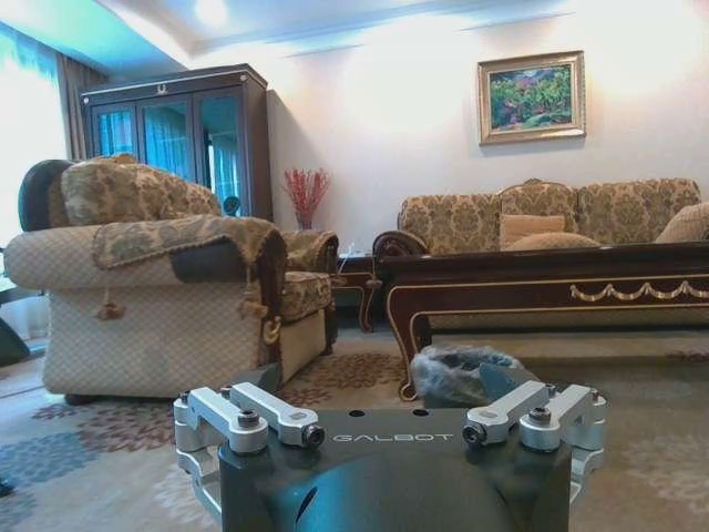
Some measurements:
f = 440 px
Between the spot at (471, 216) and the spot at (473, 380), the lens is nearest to the spot at (473, 380).
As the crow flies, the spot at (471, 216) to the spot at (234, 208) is 1.9 meters.
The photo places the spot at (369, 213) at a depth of 3.7 meters.
